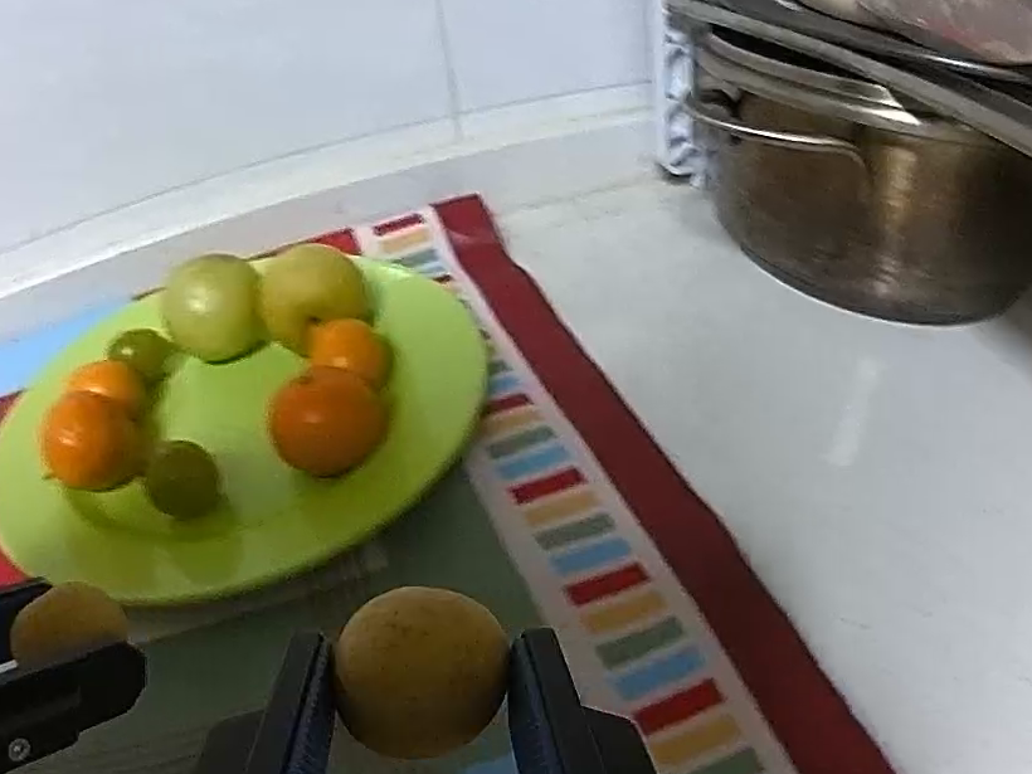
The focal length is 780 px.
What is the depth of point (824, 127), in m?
0.280
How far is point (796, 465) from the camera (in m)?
0.266
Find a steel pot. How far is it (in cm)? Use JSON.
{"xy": [887, 210], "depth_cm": 28.5}
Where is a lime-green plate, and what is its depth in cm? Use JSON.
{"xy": [280, 522], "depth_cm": 26.9}
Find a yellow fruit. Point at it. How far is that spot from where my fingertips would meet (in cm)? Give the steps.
Where the fingertips would meet: pixel (426, 655), depth ~ 12.9 cm
Yellow fruit: pixel (419, 665), depth ~ 10.8 cm
Forward = object depth - fingertip depth = 10.8 - 12.9 = -2.1 cm
Right of the fingertips ~ -0.1 cm
Down from the fingertips ~ -0.5 cm
Distance = sqrt(forward**2 + right**2 + down**2) = sqrt((-2.1)**2 + (-0.1)**2 + (-0.5)**2) = 2.2 cm
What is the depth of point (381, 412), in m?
0.286
